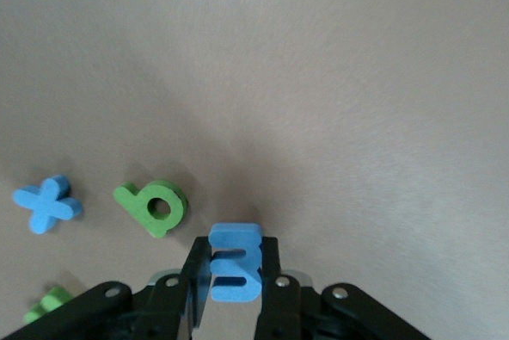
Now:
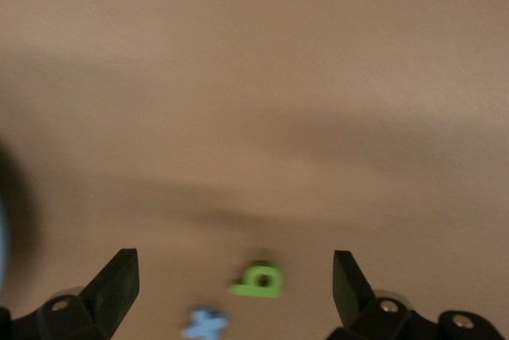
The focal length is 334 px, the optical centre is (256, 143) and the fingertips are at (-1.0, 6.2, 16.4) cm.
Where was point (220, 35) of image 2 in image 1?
out of view
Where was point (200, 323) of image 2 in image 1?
[42, 194]
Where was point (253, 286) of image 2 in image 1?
[141, 204]
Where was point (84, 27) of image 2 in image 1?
out of view
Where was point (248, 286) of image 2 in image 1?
[137, 200]
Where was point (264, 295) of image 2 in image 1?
[144, 224]
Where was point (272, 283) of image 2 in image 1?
[163, 217]
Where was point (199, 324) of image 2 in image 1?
[40, 194]
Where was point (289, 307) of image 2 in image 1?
[159, 262]
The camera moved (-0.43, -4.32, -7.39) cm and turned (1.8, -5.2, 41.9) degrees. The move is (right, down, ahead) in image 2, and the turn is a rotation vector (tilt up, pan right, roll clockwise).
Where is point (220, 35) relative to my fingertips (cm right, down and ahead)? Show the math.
Same point in image 1: out of view, so can't triangulate
Depth ≈ 21.5 cm
Right of the camera = (x − centre x) × depth / focal length = (220 − 256) × 21.5 / 334 = -2.3 cm
Down from the camera = (y − centre y) × depth / focal length = (35 − 143) × 21.5 / 334 = -7.0 cm
Offset = (right, down, depth) − fingertips = (-2.3, -7.0, 21.5) − (-1.0, 6.2, 16.4) = (-1.3, -13.2, 5.1) cm
Would the fingertips close on that exact spot? no
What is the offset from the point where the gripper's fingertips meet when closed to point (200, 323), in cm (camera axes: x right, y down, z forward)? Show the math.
Same point in image 1: (42, 194)
Lens distortion: small
Without the rotation = (42, 194) rotated by (-1.8, 5.2, -41.9) degrees = (166, 317)
Shift in x = 166 − 200 = -34 px
Pixels from centre = 166 − 256 = -90 px
Depth = (focal length × move right − pixels from centre × move ahead) / shift = (334 × (-0.43) − (-90) × (-7.39)) / (-34) = (-143.62 − 665.1) / (-34) = -808.72 / (-34) = 23.8 cm
Right of the camera = (x − centre x) × depth / focal length = (200 − 256) × 23.8 / 334 = -4.0 cm
Down from the camera = (y − centre y) × depth / focal length = (323 − 143) × 23.8 / 334 = 12.8 cm
Offset = (right, down, depth) − fingertips = (-4.0, 12.8, 23.8) − (-1.0, 6.2, 16.4) = (-3.0, 6.6, 7.4) cm
Would the fingertips close on that exact spot? no
